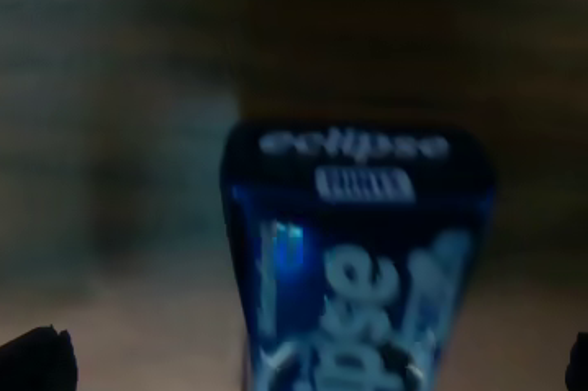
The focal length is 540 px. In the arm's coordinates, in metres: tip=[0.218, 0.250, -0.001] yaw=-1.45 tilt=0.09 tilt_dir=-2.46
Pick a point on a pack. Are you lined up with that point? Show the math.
Pack: at (354, 303)
Spot straight below the gripper: (327, 334)
Offset right in the image ≈ 0.003 m
Offset up in the image ≈ 0.019 m
Image right, in the arm's axes = (cos(yaw), sin(yaw)) = (cos(-1.45), sin(-1.45)) = (0.121, -0.993)
Image up, in the arm's axes = (-sin(yaw), cos(yaw)) = (0.993, 0.121)
Move = offset right * image right + offset up * image up = 0.003 * (0.121, -0.993) + 0.019 * (0.993, 0.121) = (0.019, -0.001) m
New position = tip + move = (0.218, 0.250) + (0.019, -0.001) = (0.237, 0.249) m
Length of the move = sqrt(0.019^2 + (-0.001)^2) = 0.019 m
Lined up (within 0.02 m)? 0.019 < 0.02, so yes
